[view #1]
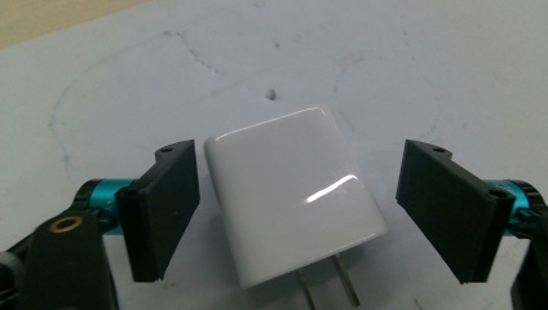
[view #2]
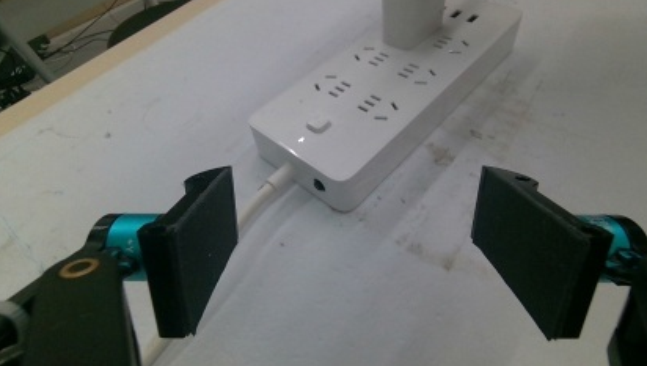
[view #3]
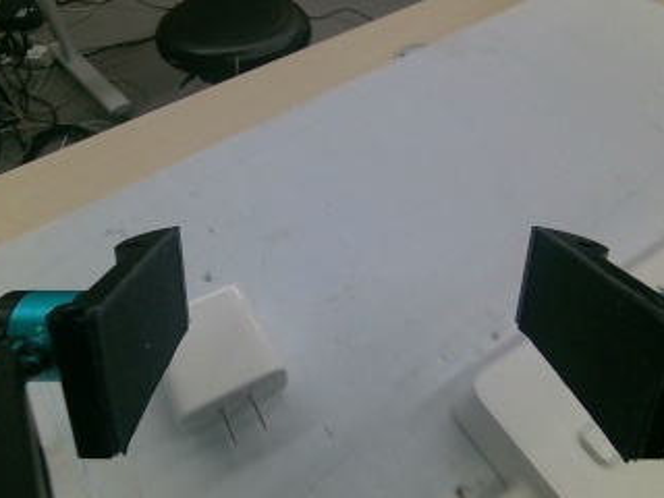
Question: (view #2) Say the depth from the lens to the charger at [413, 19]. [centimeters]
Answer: 23.4

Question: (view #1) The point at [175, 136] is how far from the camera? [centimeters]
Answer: 12.2

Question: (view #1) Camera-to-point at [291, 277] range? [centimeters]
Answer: 9.8

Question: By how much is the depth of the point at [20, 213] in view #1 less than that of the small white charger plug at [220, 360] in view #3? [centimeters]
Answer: 7.8

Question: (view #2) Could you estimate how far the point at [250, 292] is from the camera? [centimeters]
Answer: 17.3

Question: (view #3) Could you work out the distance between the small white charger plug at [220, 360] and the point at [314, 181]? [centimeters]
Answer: 13.4

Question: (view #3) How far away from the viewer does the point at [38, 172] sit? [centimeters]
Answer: 27.9

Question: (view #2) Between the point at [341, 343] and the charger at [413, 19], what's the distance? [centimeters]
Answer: 21.0

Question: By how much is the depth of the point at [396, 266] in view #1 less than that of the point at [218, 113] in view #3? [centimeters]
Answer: 23.7

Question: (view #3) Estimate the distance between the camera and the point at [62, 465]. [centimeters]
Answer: 16.9

